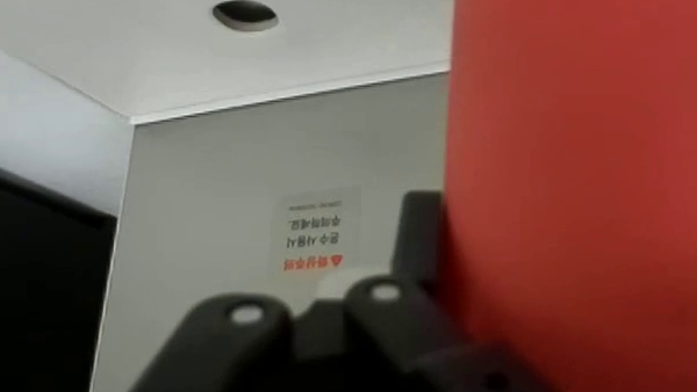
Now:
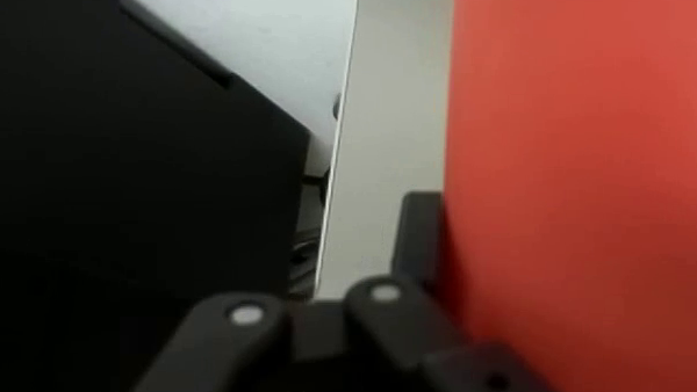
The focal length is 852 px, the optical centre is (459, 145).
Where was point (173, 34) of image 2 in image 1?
[35, 187]
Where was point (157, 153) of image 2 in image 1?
[21, 296]
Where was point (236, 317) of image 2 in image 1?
on the gripper
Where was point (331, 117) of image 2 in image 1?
hidden
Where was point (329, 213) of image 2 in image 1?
[99, 349]
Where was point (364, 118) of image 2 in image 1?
[129, 264]
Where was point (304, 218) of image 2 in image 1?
hidden
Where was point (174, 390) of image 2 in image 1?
on the gripper
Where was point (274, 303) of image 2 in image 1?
on the gripper
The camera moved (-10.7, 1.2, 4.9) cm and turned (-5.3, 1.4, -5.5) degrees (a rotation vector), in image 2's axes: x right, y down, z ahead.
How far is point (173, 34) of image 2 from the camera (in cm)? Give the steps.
In image 1: (35, 187)
Lens distortion: small
With the camera's turn undone = (35, 187) rotated by (5.3, -1.4, 5.5) degrees = (10, 66)
Disparity in x = 10 - 173 = -163 px
Pixels from centre = 10 - 459 = -449 px
Depth = (focal length * move right - pixels from centre * move ahead) / disparity = (852 * (-10.7) - (-449) * 4.9) / (-163) = (-9116.4 - (-2200.1)) / (-163) = -6916.3 / (-163) = 42.4 cm
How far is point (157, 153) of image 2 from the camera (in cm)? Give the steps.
In image 1: (21, 296)
Lens distortion: small
With the camera's turn undone = (21, 296) rotated by (5.3, -1.4, 5.5) degrees = (-10, 174)
Disparity in x = -10 - 157 = -167 px
Pixels from centre = -10 - 459 = -469 px
Depth = (focal length * move right - pixels from centre * move ahead) / disparity = (852 * (-10.7) - (-469) * 4.9) / (-167) = (-9116.4 - (-2298.1)) / (-167) = -6818.3 / (-167) = 40.8 cm
